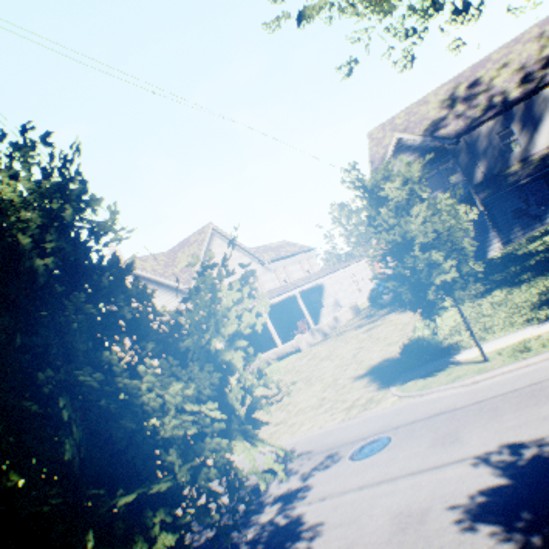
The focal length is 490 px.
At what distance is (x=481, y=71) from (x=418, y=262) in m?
23.9

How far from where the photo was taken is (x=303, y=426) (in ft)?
55.2

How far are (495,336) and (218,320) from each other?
13442 millimetres

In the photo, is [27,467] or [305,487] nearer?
[27,467]

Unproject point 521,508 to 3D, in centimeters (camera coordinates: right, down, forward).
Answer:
(334, 313, 671)

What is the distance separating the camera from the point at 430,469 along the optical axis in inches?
361

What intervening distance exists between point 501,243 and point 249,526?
23.3 meters

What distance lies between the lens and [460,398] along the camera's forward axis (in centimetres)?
1210

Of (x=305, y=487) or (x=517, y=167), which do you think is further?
(x=517, y=167)

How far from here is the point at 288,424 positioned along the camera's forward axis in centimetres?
1808

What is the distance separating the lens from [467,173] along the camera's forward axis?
28.4m

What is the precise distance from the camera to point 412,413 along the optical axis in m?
12.6

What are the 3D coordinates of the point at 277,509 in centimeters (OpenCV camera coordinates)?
(9, 505, 1097)

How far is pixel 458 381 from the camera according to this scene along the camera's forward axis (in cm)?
1304

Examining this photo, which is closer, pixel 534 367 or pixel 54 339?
pixel 54 339

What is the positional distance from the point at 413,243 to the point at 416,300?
1609 millimetres

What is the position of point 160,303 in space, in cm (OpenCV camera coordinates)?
(-851, 211, 3756)

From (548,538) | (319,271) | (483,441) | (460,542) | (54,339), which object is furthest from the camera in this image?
(319,271)

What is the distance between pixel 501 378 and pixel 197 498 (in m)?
9.65

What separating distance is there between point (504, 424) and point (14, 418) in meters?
8.56

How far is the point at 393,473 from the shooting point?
9.77 meters

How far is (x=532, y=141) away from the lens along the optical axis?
86.8ft

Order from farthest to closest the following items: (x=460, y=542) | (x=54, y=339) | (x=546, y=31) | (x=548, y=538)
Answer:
(x=546, y=31) → (x=460, y=542) → (x=548, y=538) → (x=54, y=339)
